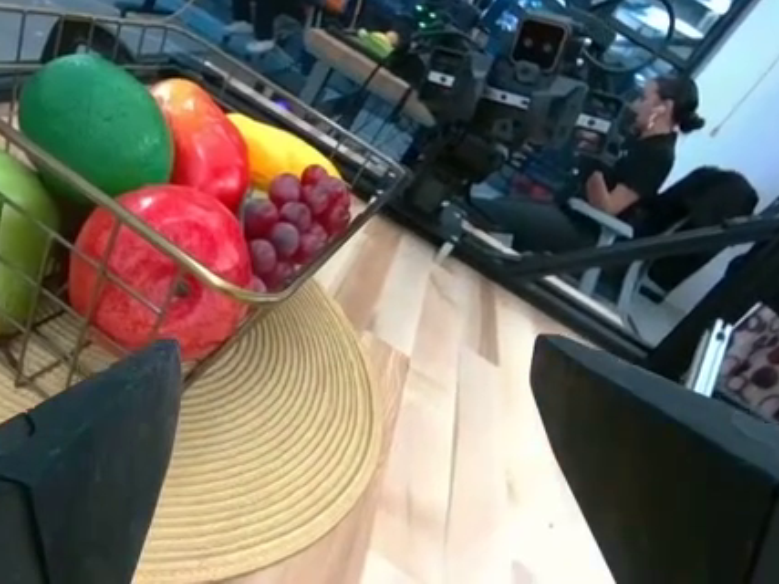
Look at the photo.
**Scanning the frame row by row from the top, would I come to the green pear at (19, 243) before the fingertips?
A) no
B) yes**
B)

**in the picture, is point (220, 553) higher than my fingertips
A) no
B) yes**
A)

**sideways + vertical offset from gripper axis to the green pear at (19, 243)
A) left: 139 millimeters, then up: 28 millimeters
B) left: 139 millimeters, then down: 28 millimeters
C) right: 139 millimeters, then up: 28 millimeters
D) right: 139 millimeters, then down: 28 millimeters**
B)

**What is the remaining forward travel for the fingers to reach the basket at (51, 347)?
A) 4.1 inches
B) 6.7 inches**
B)

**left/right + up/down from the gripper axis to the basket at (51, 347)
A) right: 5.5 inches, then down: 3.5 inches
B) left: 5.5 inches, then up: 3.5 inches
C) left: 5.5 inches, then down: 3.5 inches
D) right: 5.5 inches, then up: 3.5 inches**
C)

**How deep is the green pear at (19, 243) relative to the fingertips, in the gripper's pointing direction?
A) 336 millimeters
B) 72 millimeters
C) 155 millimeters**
C)

